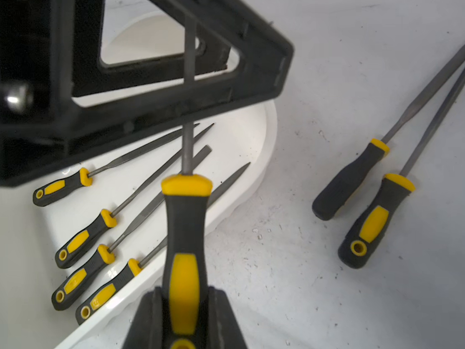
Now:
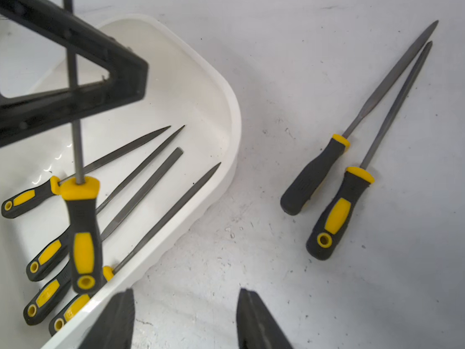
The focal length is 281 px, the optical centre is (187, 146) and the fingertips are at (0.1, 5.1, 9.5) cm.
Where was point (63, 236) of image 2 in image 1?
[91, 227]
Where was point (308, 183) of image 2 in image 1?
[343, 188]
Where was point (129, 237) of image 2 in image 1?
[155, 231]
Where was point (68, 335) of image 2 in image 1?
[95, 325]
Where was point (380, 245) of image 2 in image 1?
[418, 256]
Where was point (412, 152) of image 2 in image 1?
[457, 161]
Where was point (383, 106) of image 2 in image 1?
[427, 111]
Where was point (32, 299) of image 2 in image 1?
[60, 286]
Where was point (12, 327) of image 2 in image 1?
[40, 310]
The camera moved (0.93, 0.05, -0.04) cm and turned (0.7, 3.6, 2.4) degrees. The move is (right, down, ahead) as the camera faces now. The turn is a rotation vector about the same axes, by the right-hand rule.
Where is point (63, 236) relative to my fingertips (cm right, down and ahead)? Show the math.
In image 1: (91, 227)
Lens distortion: small
Corrected for the turn = (91, 227) rotated by (-0.7, -3.6, -2.4) degrees = (74, 237)
Shift in x = 74 − 63 = 11 px
Pixels from centre = 74 − 187 = -113 px
Depth = (focal length × move right − pixels from centre × move ahead) ÷ shift = (281 × 0.93 − (-113) × (-0.04)) ÷ 11 = (261.33 − 4.52) ÷ 11 = 256.81 ÷ 11 = 23.3 cm
Right of the camera ≈ -10.3 cm
Down from the camera ≈ 7.0 cm
Offset = (right, down, depth) − fingertips = (-10.3, 7.0, 23.3) − (0.1, 5.1, 9.5) = (-10.4, 1.9, 13.8) cm
Between the fingers? no
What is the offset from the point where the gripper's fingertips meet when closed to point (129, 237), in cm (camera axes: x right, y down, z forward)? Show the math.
In image 1: (155, 231)
Lens distortion: small, but non-square pixels can throw off triangulation
Depth by eye ≈ 23.6 cm
Right of the camera ≈ -4.9 cm
Down from the camera ≈ 7.1 cm
Offset = (right, down, depth) − fingertips = (-4.9, 7.1, 23.6) − (0.1, 5.1, 9.5) = (-5.0, 2.0, 14.1) cm
Between the fingers? no
